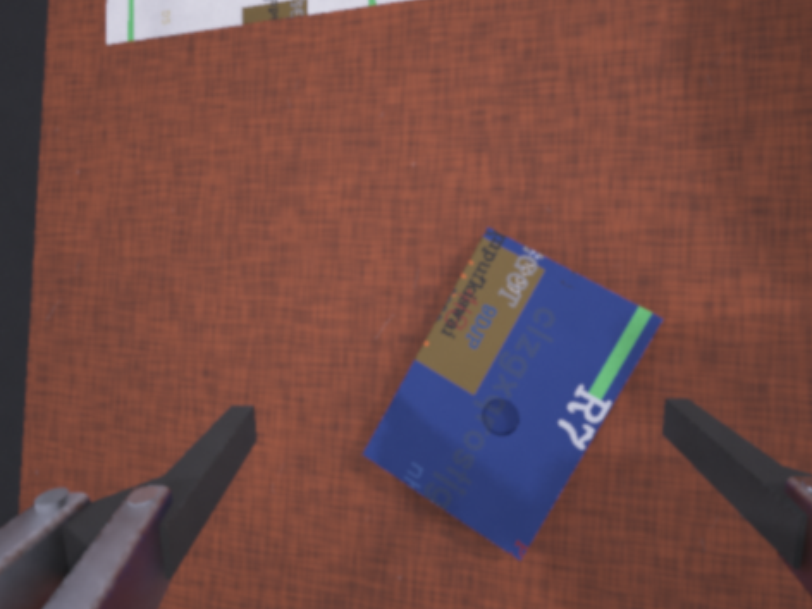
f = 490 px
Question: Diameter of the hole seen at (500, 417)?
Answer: 14 millimetres

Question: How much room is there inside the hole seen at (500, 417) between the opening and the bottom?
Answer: 5 millimetres

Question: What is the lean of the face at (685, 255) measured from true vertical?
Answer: 90°

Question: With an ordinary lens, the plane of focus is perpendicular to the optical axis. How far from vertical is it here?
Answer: 76°

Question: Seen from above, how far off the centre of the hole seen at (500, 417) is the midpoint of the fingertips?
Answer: 17 millimetres

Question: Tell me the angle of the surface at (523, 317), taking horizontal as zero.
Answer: 0°

